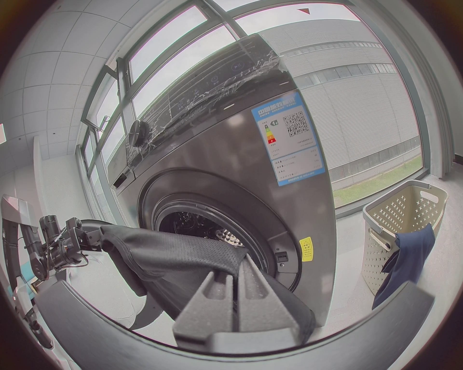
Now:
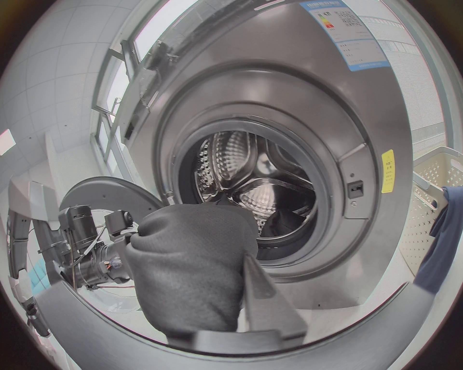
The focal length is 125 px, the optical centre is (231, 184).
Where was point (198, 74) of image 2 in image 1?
[171, 167]
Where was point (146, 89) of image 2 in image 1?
[132, 160]
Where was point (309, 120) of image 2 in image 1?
[245, 215]
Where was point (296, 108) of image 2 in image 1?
[237, 207]
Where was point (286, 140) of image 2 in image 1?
[230, 226]
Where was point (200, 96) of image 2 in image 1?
[173, 183]
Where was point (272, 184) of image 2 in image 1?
hidden
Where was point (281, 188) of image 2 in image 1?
hidden
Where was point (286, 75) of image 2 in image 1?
[231, 186]
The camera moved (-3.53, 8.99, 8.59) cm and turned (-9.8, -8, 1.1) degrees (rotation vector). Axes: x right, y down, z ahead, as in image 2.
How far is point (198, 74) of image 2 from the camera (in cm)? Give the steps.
Match in image 1: (171, 167)
Lens distortion: too large to triangulate
Estimated depth ≈ 13.9 cm
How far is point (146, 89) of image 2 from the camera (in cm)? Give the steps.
Match in image 1: (132, 160)
Lens distortion: too large to triangulate
Estimated depth ≈ 17.7 cm
